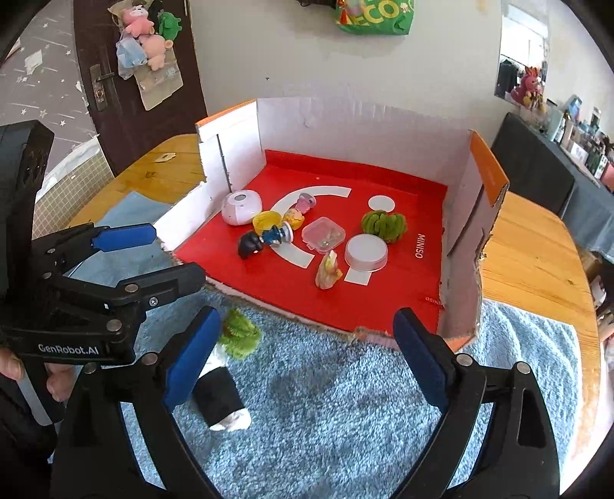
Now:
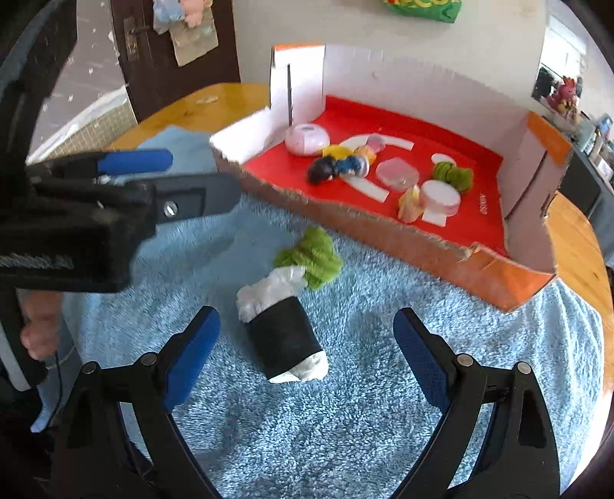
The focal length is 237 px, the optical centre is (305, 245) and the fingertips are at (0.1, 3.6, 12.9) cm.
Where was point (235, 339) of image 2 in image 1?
[186, 397]
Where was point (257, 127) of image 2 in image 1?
[194, 204]
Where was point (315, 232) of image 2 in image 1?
[232, 314]
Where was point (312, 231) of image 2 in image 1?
[230, 313]
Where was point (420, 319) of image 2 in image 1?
[332, 380]
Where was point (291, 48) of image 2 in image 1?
[216, 117]
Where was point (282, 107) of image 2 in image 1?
[218, 176]
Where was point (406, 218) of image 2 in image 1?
[322, 286]
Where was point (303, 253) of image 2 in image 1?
[224, 333]
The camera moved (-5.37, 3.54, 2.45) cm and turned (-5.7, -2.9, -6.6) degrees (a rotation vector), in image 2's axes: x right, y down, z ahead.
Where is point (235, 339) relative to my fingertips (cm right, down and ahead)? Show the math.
Same point in image 1: (186, 397)
Lens distortion: too large to triangulate
Estimated depth ≈ 12.7 cm
Right of the camera ≈ -4.1 cm
Down from the camera ≈ 5.5 cm
Offset = (right, down, depth) − fingertips = (-4.1, 5.5, 12.7) − (0.1, 3.6, 12.9) = (-4.2, 1.9, -0.2) cm
Between the fingers? maybe
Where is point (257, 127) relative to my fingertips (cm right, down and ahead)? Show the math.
Same point in image 1: (194, 204)
Lens distortion: too large to triangulate
Estimated depth ≈ 21.6 cm
Right of the camera ≈ -4.9 cm
Down from the camera ≈ -11.9 cm
Offset = (right, down, depth) − fingertips = (-4.9, -11.9, 21.6) − (0.1, 3.6, 12.9) = (-5.0, -15.5, 8.7) cm
Between the fingers? no
